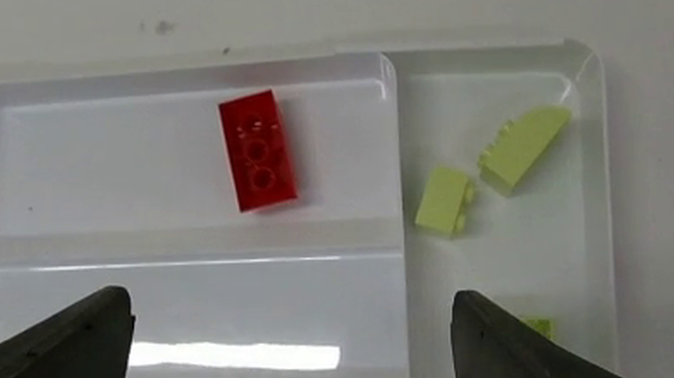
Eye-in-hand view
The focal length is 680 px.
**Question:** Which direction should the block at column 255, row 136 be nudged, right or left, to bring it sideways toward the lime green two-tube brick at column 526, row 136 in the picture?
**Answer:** right

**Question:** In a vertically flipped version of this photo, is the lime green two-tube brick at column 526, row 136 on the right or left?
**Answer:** right

